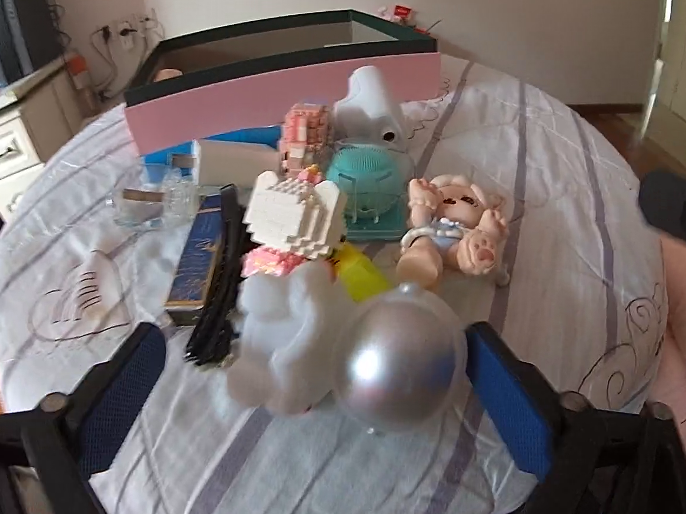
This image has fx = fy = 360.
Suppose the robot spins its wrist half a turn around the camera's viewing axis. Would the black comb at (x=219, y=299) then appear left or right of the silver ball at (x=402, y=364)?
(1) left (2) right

(2)

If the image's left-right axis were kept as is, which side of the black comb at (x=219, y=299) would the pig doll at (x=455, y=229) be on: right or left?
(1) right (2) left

(1)

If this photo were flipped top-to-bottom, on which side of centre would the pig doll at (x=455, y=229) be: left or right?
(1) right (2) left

(1)

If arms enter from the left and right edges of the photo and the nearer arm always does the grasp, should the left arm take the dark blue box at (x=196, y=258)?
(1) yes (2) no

(1)

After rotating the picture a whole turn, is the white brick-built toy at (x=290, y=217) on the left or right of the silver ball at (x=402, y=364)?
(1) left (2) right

(1)

